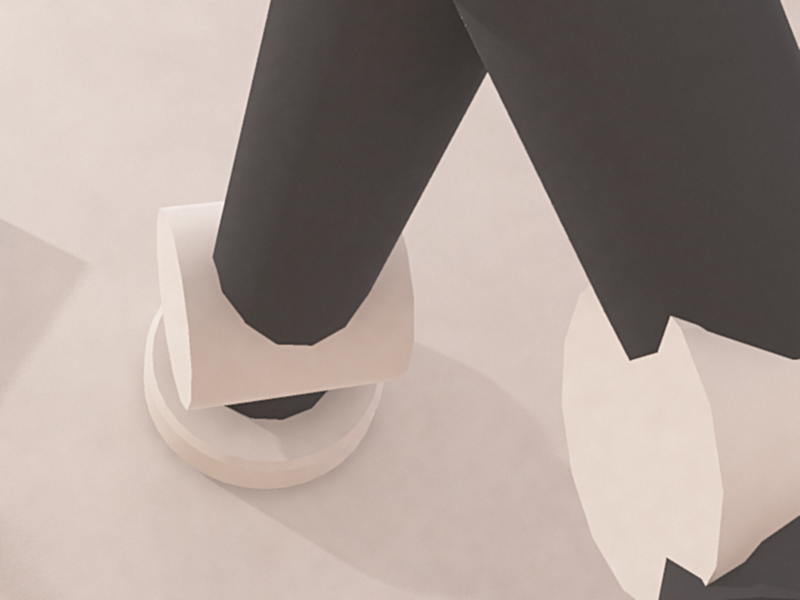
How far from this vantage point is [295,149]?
0.49m

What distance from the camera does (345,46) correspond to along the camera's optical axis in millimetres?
423

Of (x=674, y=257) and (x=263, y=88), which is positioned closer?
(x=674, y=257)

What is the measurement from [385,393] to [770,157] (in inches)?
18.98

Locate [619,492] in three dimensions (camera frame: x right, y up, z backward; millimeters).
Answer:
(69, -61, -424)

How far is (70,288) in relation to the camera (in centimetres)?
81.1

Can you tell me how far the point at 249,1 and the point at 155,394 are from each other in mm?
329

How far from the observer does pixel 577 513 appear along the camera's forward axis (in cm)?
80.0

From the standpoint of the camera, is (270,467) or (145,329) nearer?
(270,467)

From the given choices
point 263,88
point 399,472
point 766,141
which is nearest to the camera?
point 766,141

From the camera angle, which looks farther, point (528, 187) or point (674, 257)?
point (528, 187)

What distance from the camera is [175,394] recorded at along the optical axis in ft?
2.47

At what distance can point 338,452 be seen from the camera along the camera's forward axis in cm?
76.0

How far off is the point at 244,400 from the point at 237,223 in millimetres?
144

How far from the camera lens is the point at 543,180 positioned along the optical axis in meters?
0.38

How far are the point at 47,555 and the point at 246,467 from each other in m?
0.12

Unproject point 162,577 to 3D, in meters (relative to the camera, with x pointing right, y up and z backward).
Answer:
(-0.130, -0.152, -0.735)

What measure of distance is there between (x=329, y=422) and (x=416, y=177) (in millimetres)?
276

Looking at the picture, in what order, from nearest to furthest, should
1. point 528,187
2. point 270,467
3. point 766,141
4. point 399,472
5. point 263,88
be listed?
1. point 766,141
2. point 263,88
3. point 270,467
4. point 399,472
5. point 528,187

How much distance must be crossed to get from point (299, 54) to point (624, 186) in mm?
137

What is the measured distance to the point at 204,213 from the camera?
0.68m

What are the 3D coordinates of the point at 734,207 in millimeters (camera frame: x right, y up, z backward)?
(89, 25, -356)

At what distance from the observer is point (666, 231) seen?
0.36m
